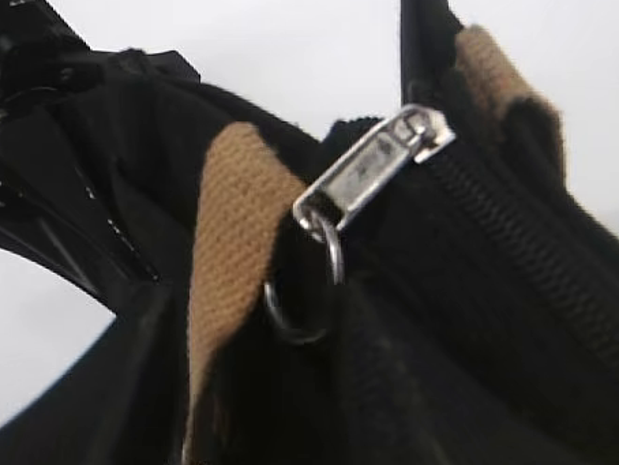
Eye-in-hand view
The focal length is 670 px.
Which is nearer to the camera, would you say: the surface at x=38, y=107 or the surface at x=586, y=237? The surface at x=586, y=237
Which is nearer to the camera, would you say: the tan strap @ x=233, y=235 or the surface at x=554, y=55? The tan strap @ x=233, y=235
Which is nearer to the camera, would you say: the surface at x=0, y=235 or the surface at x=391, y=156? The surface at x=391, y=156
Taking depth into account, what's the distance between the surface at x=0, y=235 and the tan strap @ x=233, y=235? A rough figure will do. 114 mm
Let me know the depth of the surface at x=284, y=130. A rough figure will do. 124 mm
Depth to the surface at x=297, y=187, please. A rough figure will do. 111 mm
Could you tell me how far apart the surface at x=297, y=187 and the surface at x=391, y=156 really are? A rough figure will do. 16 mm
How far do you reckon the surface at x=554, y=55 is from the surface at x=284, y=130? A rough figure will do. 321 mm
